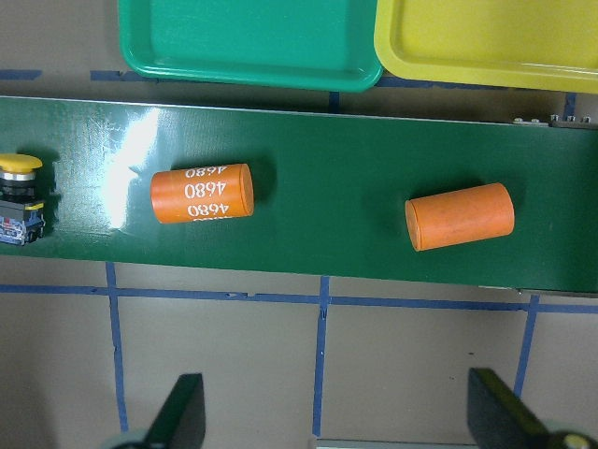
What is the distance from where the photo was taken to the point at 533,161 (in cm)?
38.3

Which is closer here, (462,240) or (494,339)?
(462,240)

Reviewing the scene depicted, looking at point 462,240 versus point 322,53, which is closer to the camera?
point 462,240

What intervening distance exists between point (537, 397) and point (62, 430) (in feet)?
1.965

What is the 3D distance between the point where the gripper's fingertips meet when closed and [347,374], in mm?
384

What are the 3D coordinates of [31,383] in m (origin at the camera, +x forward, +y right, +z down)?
(0.542, -0.338, 0.200)

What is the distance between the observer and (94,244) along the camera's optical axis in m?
0.413

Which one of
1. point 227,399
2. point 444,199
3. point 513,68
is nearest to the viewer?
point 444,199

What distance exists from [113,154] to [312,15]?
0.753ft

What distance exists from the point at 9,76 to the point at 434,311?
1.710ft

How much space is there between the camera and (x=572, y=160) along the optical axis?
38.2 centimetres

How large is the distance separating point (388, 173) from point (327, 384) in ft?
0.917

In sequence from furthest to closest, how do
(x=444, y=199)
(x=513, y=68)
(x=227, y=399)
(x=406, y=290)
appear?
(x=227, y=399)
(x=406, y=290)
(x=513, y=68)
(x=444, y=199)

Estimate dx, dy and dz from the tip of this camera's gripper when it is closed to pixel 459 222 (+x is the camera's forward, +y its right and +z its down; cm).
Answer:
(20.4, 12.1, -6.0)

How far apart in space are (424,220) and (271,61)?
0.217 metres

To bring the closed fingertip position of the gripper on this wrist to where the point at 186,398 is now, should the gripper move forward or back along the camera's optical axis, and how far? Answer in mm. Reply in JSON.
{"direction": "back", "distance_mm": 33}

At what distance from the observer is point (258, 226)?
0.406 meters

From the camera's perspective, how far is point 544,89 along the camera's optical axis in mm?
431

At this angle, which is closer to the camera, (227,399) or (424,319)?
(424,319)

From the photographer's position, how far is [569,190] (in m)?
0.388

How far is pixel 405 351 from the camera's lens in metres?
0.511

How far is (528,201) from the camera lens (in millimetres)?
392

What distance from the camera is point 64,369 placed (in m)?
0.535

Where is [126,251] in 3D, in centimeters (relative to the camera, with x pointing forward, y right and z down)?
(41.4, -16.6, 2.5)

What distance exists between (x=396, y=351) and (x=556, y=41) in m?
0.364

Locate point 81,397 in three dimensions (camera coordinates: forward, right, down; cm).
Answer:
(54.5, -27.6, 21.7)

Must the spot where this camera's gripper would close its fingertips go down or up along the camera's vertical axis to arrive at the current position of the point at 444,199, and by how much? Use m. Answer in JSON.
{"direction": "up", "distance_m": 0.079}
